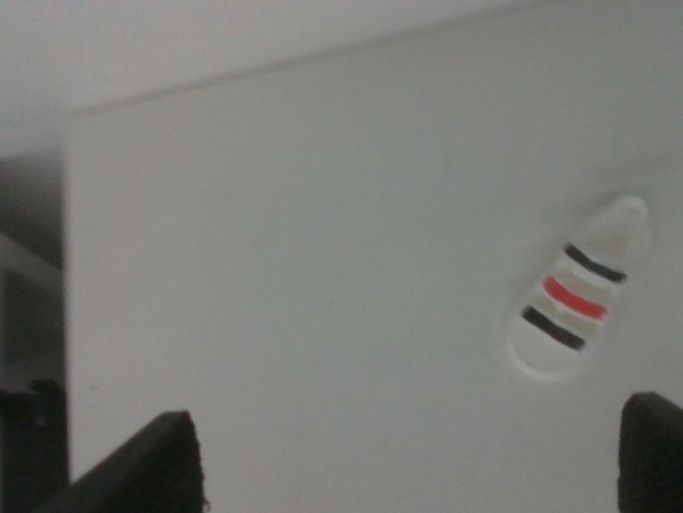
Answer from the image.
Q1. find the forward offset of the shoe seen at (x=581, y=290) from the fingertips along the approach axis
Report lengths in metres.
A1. In the pointing direction, the distance still to close between the jaws and the shoe seen at (x=581, y=290) is 0.293 metres.

